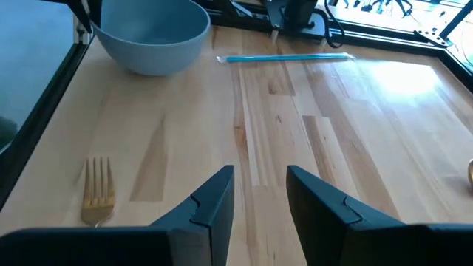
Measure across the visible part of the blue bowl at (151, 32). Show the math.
Physical size ≈ 12.4 cm
Opposite edges: (98, 38), (205, 38)
Size in the image = 205 - 98 = 107 px
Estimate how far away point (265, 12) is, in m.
0.49
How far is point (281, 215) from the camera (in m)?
0.25
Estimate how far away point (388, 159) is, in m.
0.33
